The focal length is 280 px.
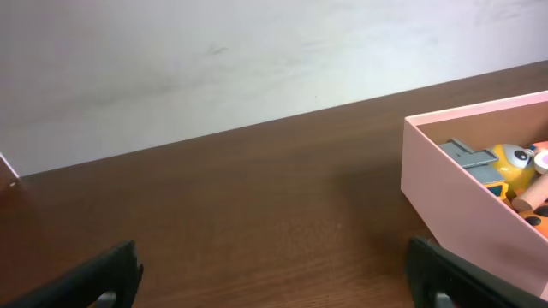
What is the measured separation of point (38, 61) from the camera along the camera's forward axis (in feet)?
1.77

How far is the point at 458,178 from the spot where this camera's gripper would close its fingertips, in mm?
201

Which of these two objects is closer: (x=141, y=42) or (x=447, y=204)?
(x=447, y=204)

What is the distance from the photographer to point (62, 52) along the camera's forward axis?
535 millimetres

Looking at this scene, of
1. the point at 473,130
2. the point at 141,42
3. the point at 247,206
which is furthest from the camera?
the point at 141,42

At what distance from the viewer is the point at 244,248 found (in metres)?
0.33

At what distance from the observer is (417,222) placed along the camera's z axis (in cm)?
30.9

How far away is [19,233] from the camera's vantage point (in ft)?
1.45

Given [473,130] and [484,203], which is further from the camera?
[473,130]

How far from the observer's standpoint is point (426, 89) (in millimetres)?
624

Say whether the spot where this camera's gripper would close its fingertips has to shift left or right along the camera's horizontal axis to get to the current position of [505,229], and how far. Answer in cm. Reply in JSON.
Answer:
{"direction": "right", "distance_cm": 15.6}

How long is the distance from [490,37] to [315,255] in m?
0.64

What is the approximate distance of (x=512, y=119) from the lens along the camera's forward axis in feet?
1.01

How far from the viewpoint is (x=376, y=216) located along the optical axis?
0.33 metres

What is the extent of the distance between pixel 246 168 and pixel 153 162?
224 millimetres

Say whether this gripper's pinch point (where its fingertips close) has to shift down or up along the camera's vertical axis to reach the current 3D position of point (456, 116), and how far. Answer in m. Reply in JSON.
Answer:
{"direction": "up", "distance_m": 0.076}

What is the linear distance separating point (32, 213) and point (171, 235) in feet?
1.05

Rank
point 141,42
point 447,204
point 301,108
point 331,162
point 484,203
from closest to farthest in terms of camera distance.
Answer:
point 484,203, point 447,204, point 331,162, point 141,42, point 301,108

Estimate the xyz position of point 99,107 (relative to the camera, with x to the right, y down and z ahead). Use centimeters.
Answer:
(-37.6, -10.2, 59.1)

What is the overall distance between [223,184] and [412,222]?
27.7 cm

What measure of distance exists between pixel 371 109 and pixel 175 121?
429 millimetres

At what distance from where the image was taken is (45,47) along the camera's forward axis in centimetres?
52.9

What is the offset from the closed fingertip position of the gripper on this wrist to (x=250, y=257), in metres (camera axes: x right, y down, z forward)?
(-0.027, 0.082, 0.217)

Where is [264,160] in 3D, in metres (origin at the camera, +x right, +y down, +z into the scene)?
(-0.020, 0.010, 0.493)

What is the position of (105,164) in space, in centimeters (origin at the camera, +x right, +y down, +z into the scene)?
(-37.8, 2.2, 61.5)

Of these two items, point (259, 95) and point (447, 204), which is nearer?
point (447, 204)

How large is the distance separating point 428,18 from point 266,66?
348 millimetres
